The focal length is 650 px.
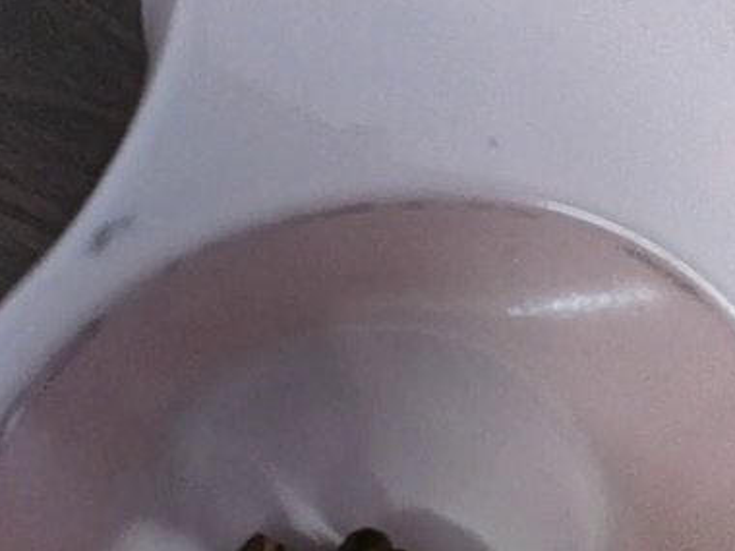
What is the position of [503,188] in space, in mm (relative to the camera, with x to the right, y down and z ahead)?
(14, -9, 67)

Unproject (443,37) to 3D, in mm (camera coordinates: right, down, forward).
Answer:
(8, -26, 68)

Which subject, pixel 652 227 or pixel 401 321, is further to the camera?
pixel 401 321

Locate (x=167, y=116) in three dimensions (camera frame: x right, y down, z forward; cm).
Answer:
(-2.0, -1.7, 6.4)

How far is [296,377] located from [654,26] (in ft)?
0.254

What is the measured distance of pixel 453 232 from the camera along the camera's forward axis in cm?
7.4

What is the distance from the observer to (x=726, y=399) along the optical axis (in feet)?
0.258

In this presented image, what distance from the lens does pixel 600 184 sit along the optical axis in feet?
0.226

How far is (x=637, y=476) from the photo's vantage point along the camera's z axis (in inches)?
4.17

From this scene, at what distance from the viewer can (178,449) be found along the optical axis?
10.5cm

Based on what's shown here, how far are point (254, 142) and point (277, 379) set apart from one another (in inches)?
2.13

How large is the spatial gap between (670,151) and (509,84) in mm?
21

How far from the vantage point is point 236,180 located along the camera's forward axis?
6.4cm

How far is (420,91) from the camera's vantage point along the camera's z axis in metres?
0.067

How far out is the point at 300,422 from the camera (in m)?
0.109

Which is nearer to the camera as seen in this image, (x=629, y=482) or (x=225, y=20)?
(x=225, y=20)

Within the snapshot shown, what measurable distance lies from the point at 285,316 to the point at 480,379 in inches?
1.44

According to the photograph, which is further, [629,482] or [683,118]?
[629,482]

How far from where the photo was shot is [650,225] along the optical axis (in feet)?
0.227
